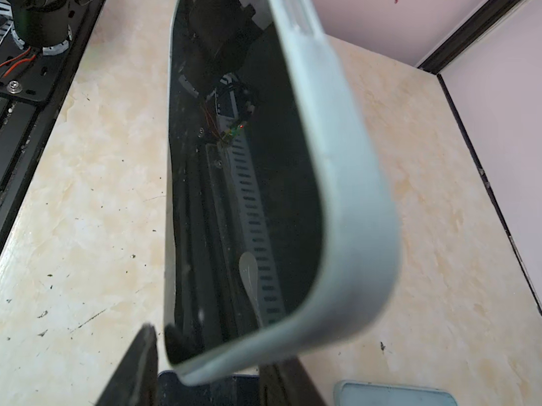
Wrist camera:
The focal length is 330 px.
Can you measure the spot at pixel (445,48) to the spot at pixel (467,63)? (Unit: millimetres) Answer: 56
The spot at pixel (436,199) from the spot at pixel (395,165), distance? (Unit: millimetres) Answer: 80
How much extra depth does the spot at pixel (467,63) have over the spot at pixel (63,110)? (Unit: millimetres) Answer: 435
How far do you reckon the spot at pixel (63,110) is from the spot at pixel (530,399)? (Unit: millimetres) Answer: 650
Depth-wise, how much farther is the spot at pixel (445,48) than the spot at pixel (436,199)? (Unit: millimetres) Answer: 206
For this image, determine the depth of the spot at pixel (395,165). (Unit: millimetres) Answer: 589
